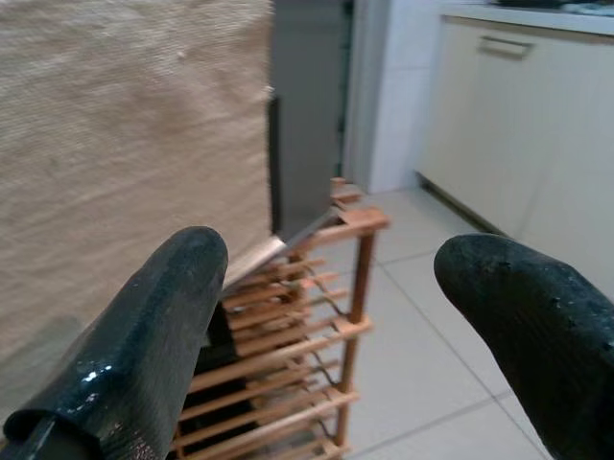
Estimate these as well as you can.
For this image, determine the depth of the spot at pixel <535, 406>. Answer in mm. Digits only. Answer: 72
For this image, determine the depth of the spot at pixel <93, 234>. Answer in mm. Digits only. Answer: 332
For this image, determine the depth of the spot at pixel <161, 276>. Answer in mm. Digits only. Answer: 73
For this image, determine the depth of the spot at pixel <83, 130>. Answer in mm. Digits only. Answer: 290
For this image, determine the depth of the spot at pixel <511, 270>. Answer in mm. Digits only. Answer: 76
For this image, determine the depth of the spot at pixel <366, 227>. Answer in mm. Digits only. Answer: 449
